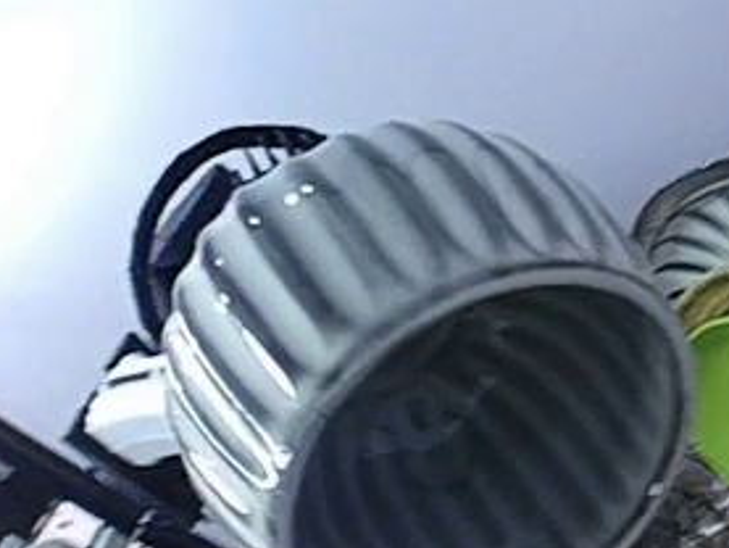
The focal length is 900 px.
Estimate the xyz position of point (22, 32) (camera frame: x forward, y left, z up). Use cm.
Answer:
(73.0, 30.1, 20.6)

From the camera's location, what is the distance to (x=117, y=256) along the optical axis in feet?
2.603

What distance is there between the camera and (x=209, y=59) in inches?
28.71

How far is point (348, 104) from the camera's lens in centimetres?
73.5

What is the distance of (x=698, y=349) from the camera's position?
1.661 ft

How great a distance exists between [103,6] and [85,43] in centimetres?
3.6

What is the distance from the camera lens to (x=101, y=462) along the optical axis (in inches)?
23.29

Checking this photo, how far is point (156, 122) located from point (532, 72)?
31.9 centimetres

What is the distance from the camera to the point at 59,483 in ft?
2.828

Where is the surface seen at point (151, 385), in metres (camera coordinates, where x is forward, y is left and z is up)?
(0.525, 0.127, -0.066)

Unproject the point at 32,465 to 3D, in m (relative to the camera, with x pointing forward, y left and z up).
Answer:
(0.857, 0.335, -0.192)

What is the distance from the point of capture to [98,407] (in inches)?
22.45

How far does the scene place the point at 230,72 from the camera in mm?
732

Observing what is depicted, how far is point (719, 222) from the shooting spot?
47.5 centimetres
